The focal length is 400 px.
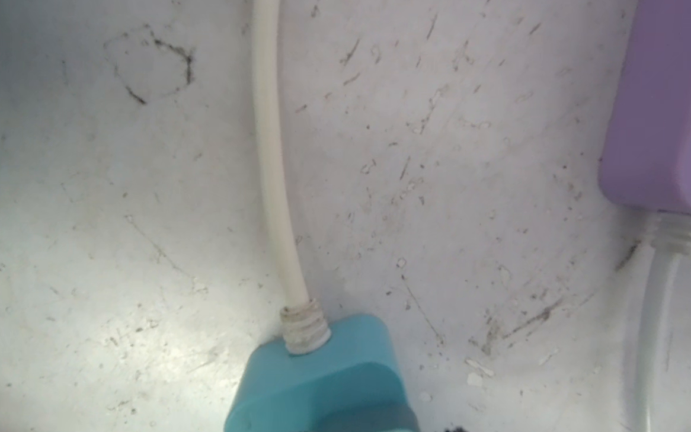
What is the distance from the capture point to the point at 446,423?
139mm

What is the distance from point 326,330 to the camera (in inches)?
4.84

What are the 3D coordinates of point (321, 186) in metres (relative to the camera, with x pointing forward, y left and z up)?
(0.129, 0.007, 0.009)

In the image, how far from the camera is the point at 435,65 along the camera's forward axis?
12.6 cm

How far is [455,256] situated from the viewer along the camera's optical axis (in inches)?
5.23

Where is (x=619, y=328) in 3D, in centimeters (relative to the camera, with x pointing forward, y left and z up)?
(13.7, -9.9, -3.8)

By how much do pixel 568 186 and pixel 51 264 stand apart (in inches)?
6.59

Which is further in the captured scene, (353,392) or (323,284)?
(323,284)

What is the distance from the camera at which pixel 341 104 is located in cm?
12.7

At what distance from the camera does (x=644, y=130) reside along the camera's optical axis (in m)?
0.114

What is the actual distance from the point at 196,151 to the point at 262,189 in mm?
22

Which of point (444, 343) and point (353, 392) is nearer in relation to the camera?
point (353, 392)

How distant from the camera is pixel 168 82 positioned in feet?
0.409

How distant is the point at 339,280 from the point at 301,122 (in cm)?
4.9

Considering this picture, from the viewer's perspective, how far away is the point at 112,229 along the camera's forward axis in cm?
12.9

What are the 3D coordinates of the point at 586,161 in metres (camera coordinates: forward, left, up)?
(0.131, -0.082, 0.017)

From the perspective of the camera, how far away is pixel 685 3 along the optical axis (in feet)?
0.350

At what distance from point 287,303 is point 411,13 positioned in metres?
0.094

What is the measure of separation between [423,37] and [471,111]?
26mm

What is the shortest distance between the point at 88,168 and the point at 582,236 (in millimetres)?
160

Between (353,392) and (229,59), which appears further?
(229,59)
